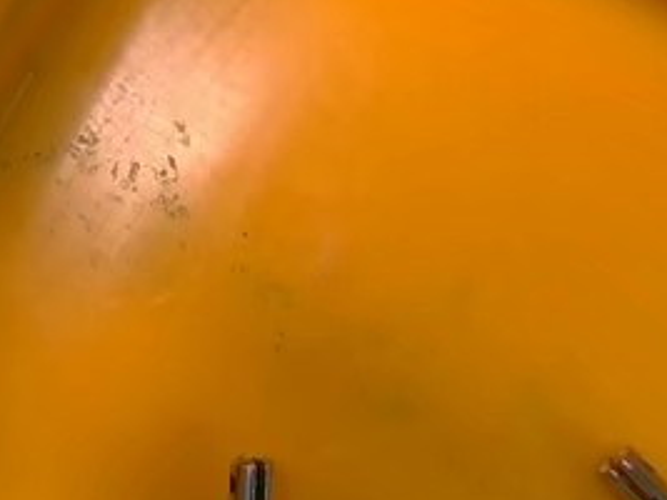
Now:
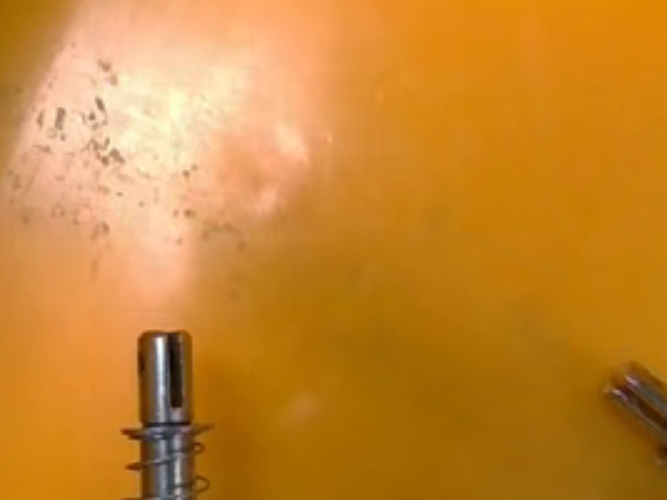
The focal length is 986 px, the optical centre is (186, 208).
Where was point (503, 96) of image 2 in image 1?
[537, 193]
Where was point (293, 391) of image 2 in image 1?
[322, 441]
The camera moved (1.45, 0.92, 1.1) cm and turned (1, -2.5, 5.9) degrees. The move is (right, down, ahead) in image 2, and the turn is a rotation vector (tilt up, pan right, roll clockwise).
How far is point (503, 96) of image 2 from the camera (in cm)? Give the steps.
Same point in image 1: (537, 193)
Lens distortion: small
With the camera's turn undone = (537, 193) rotated by (-1, 2.5, -5.9) degrees = (583, 171)
Parallax in x = 583 - 503 = 80 px
Pixels from centre = 583 - 186 = 397 px
Depth = (focal length * move right - pixels from centre * move ahead) / parallax = (986 * 1.45 - 397 * 1.1) / 80 = (1429.7 - 436.7) / 80 = 993 / 80 = 12.4 cm
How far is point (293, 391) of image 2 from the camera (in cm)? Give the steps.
Same point in image 1: (322, 441)
Lens distortion: small
With the camera's turn undone = (322, 441) rotated by (-1, 2.5, -5.9) degrees = (391, 443)
Parallax in x = 391 - 293 = 98 px
Pixels from centre = 391 - 186 = 205 px
Depth = (focal length * move right - pixels from centre * move ahead) / parallax = (986 * 1.45 - 205 * 1.1) / 98 = (1429.7 - 225.5) / 98 = 1204.2 / 98 = 12.3 cm
